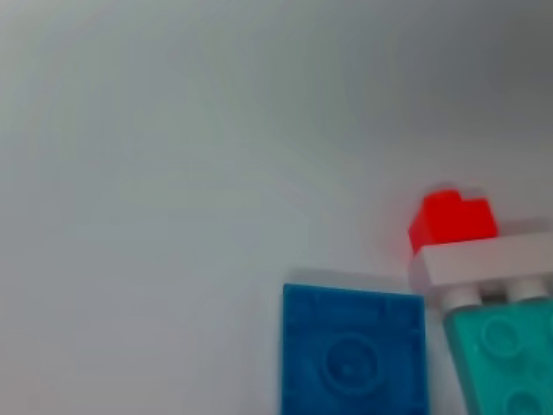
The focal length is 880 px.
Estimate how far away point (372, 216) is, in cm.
22.3
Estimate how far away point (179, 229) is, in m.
0.221
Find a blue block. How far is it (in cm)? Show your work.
Location: (354, 363)
Edges: (280, 364), (425, 369)
Apparent span = √((425 − 280)² + (369 − 364)²) = 145 px
Real span ≈ 3.1 cm
Depth = focal length × real span ÷ apparent span = 880 × 3.1 ÷ 145 = 18.8 cm
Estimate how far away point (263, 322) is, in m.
0.210
